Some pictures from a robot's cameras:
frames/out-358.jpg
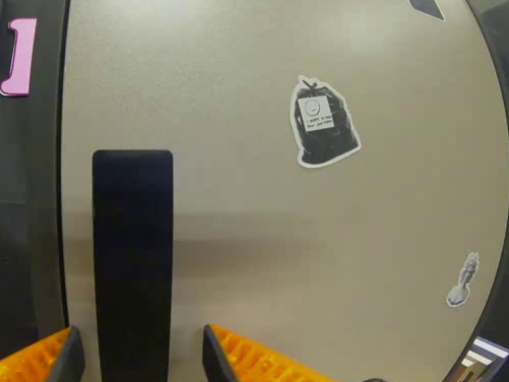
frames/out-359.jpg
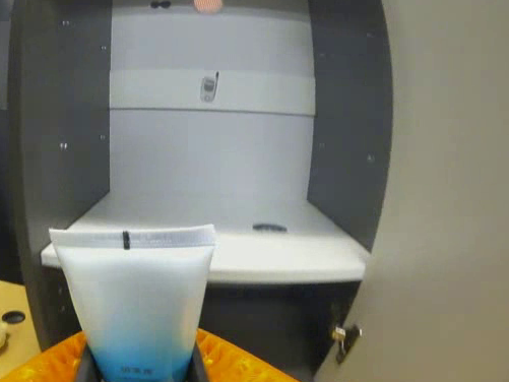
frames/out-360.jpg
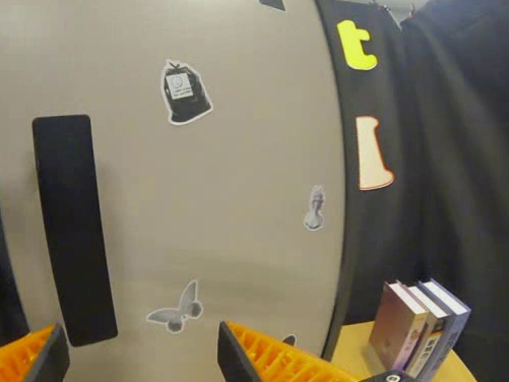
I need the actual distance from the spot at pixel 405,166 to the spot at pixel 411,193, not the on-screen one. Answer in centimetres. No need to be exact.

12

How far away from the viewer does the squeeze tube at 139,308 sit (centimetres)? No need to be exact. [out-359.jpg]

9

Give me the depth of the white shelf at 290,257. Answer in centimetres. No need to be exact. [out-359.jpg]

32

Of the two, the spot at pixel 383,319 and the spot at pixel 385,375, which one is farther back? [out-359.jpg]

spot at pixel 383,319

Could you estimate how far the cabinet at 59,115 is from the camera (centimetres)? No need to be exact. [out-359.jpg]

30

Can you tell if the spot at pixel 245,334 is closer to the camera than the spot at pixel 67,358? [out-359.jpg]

no

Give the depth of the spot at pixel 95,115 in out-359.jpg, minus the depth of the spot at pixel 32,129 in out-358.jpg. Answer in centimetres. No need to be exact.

29

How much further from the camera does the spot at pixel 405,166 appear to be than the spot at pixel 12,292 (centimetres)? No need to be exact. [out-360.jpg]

34

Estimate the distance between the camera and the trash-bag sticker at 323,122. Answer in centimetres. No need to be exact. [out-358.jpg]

17

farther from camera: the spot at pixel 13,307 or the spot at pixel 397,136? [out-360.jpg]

spot at pixel 397,136

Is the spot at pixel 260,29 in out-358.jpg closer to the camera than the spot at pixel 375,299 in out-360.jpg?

yes

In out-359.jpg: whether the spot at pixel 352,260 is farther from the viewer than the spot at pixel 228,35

no

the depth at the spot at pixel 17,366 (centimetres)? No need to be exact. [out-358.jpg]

8

